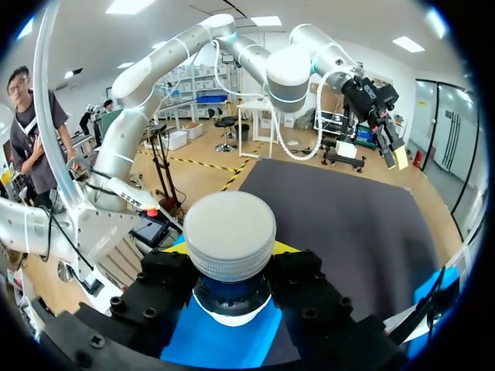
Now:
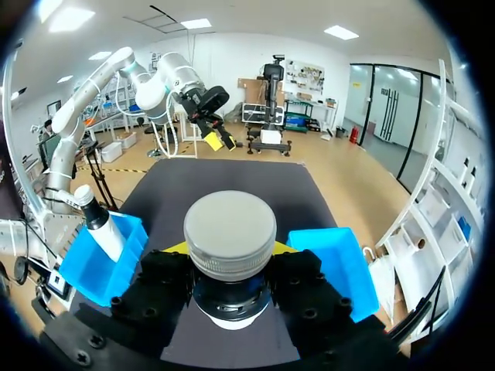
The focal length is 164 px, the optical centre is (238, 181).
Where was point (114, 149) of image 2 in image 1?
[179, 138]
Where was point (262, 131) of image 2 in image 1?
[338, 142]
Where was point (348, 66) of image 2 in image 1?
[414, 81]
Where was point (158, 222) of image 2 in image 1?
hidden
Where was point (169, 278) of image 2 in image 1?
on the gripper
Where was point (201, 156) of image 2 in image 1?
[274, 158]
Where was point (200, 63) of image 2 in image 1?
hidden
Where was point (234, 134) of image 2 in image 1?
[305, 141]
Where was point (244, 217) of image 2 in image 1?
moved
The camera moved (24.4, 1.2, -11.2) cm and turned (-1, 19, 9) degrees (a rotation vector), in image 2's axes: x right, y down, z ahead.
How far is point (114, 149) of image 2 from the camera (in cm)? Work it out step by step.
Same point in image 1: (179, 138)
Lens distortion: too large to triangulate
Depth by eye: about 216.4 cm
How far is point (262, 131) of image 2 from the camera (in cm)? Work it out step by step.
Same point in image 1: (338, 142)
Lens distortion: too large to triangulate
Depth by eye: about 247.3 cm
